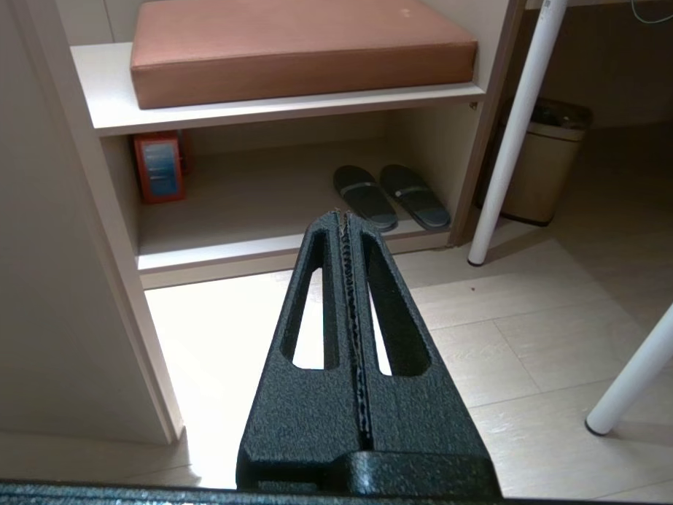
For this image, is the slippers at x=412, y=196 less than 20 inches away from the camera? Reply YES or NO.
NO
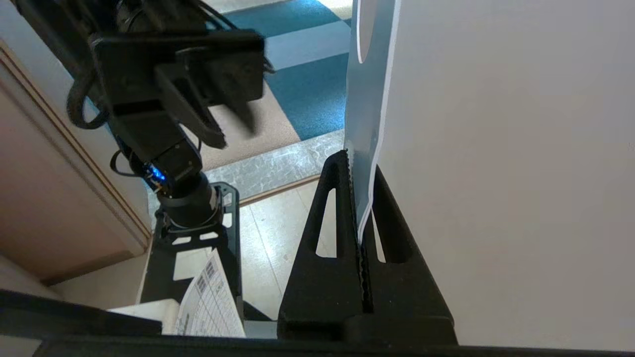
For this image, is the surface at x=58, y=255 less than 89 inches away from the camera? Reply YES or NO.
YES
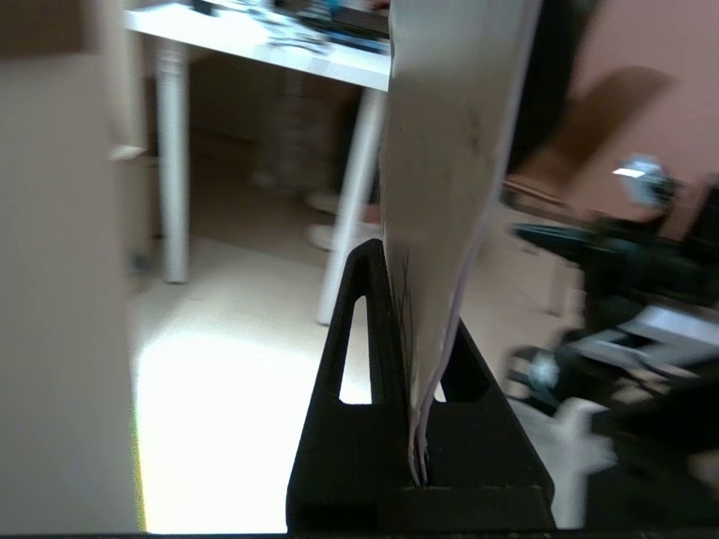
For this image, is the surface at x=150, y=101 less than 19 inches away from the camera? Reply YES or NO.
NO
